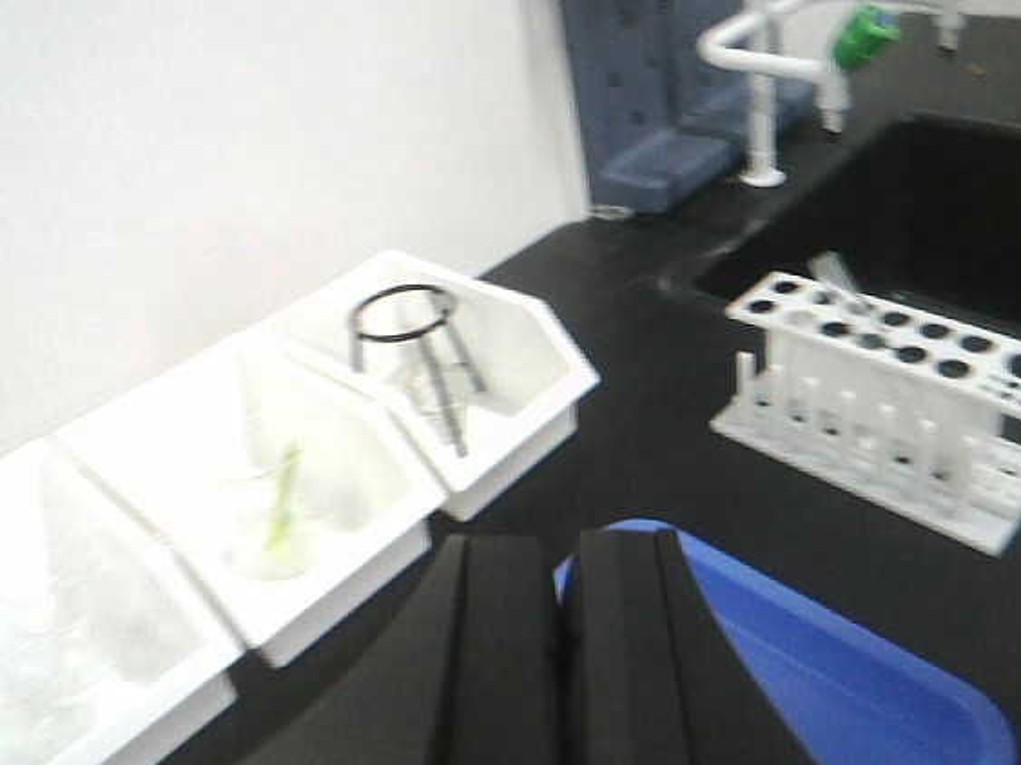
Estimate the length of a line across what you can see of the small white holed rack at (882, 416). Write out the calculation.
Physical span ≈ 13.6 cm
Endpoints: (857, 493), (917, 311)
Span in pixels = √((917 - 857)² + (493 - 311)²) = 192 px
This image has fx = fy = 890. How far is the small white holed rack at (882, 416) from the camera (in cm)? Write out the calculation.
Depth = focal length × physical span / span in pixels = 890 × 13.6 / 192 = 63.0 cm
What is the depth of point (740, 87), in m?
1.15
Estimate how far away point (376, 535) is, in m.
0.58
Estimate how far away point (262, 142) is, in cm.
74.3
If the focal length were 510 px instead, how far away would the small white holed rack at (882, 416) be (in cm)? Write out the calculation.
Depth = focal length × physical span / span in pixels = 510 × 13.6 / 192 = 36.1 cm
